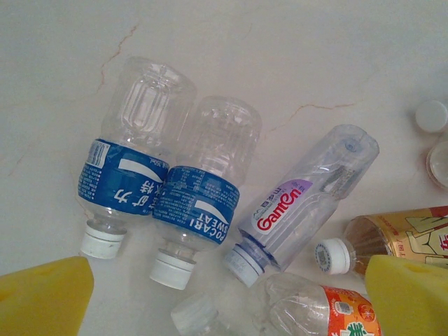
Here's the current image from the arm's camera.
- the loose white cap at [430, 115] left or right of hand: right
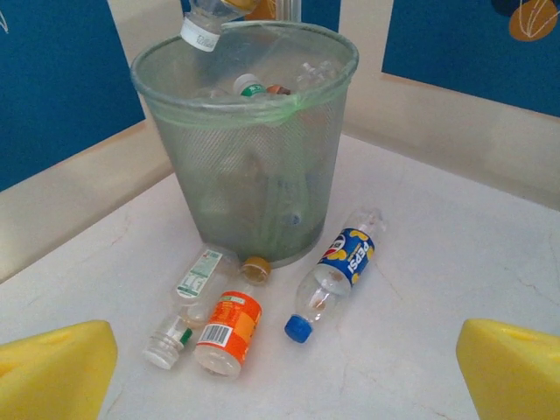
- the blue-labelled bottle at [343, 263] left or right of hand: right
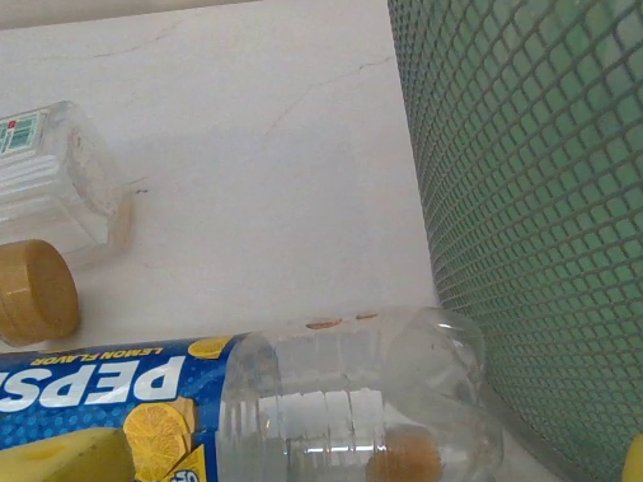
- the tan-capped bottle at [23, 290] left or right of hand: left
